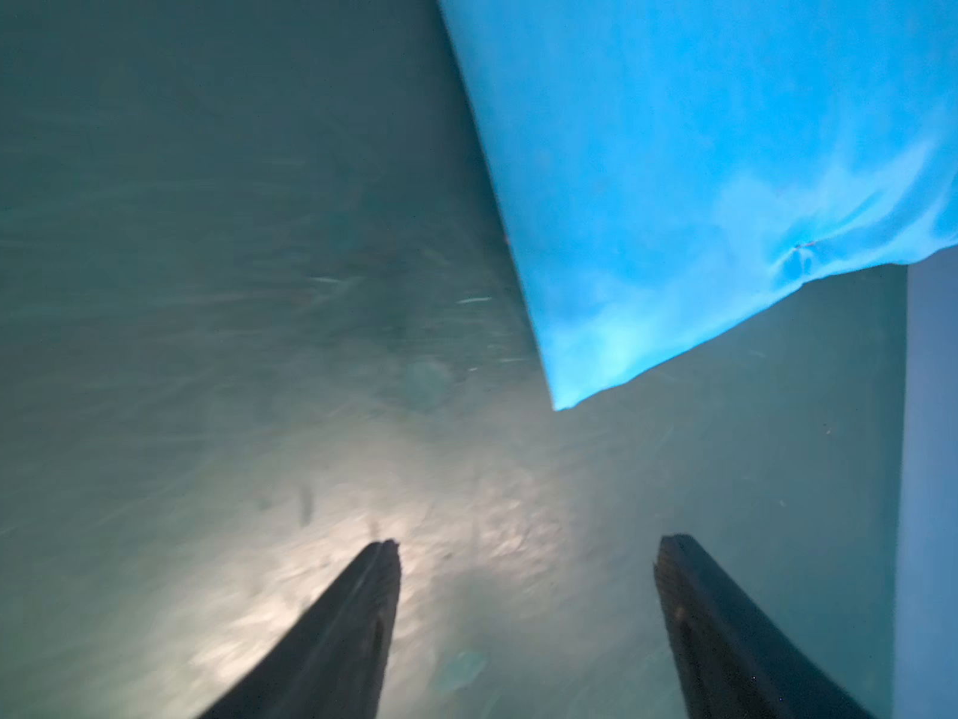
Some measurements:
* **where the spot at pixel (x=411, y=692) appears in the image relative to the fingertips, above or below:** Below.
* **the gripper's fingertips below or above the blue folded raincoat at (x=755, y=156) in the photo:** Below.
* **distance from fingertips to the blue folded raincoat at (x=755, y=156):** 13.4 cm.
